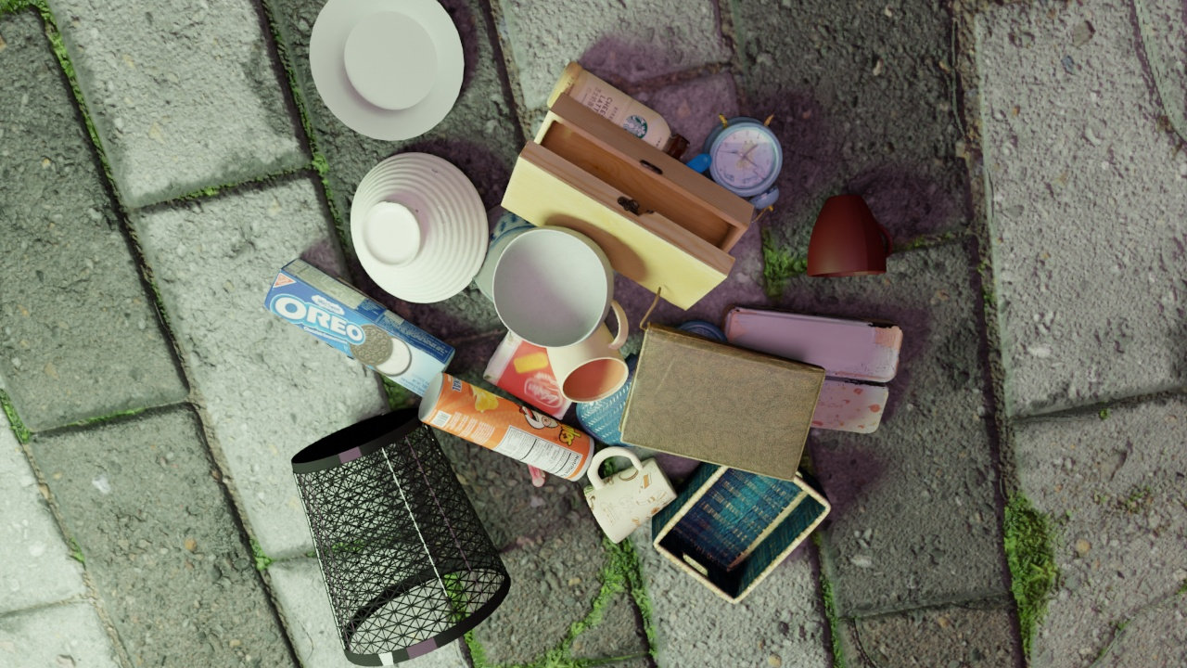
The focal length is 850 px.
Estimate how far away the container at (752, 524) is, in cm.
108.4
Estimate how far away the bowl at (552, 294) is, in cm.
94.1
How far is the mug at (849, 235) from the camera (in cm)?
97.7
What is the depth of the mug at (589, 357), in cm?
99.5
